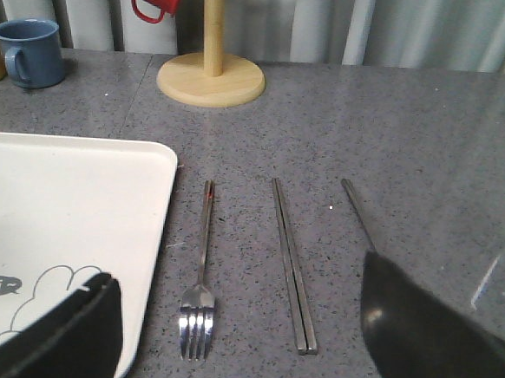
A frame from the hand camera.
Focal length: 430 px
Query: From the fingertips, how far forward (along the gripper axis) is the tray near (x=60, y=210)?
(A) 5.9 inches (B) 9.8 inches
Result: B
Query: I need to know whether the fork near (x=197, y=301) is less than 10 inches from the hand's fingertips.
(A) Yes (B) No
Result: A
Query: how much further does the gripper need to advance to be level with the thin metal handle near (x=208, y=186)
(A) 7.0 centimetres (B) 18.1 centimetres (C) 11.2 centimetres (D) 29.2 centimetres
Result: D
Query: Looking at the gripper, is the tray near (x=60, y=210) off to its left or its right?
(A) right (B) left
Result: B
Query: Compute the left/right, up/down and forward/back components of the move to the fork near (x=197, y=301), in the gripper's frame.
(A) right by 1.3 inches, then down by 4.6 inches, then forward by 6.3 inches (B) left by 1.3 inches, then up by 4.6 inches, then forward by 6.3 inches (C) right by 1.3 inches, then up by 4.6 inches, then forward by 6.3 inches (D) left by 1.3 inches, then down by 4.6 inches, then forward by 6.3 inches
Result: D
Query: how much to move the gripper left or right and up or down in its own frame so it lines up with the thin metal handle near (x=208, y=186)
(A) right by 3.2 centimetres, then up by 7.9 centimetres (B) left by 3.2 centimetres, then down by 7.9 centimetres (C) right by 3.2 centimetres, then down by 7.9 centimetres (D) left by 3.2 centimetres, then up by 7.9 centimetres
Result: B
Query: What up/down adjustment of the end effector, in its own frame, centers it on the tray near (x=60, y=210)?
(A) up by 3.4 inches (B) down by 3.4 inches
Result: B
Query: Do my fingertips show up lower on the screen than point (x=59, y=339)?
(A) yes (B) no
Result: B
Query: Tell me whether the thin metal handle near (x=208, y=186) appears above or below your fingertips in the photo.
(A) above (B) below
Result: A
